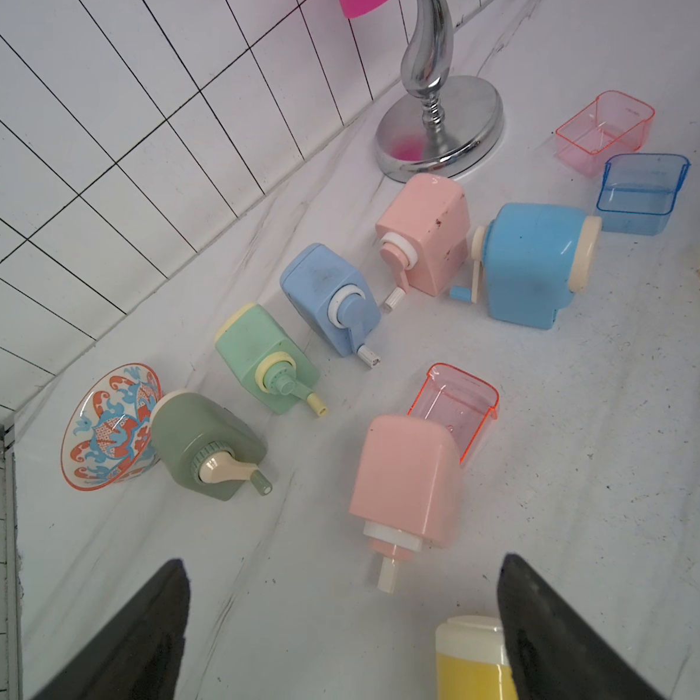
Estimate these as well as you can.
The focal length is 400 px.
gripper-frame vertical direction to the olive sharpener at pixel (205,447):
Down.
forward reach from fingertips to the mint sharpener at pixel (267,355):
21 cm.
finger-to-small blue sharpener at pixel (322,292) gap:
24 cm.
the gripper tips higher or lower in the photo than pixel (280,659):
Higher.
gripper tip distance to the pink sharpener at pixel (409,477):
14 cm.
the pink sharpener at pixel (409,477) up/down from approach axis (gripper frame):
8 cm down.
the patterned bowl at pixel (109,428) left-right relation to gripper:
Left.
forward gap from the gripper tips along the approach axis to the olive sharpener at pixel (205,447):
17 cm.
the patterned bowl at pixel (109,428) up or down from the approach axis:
Down.
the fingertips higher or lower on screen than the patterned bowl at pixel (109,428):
Lower.
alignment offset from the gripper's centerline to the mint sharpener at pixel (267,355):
5 cm to the left and 6 cm down.
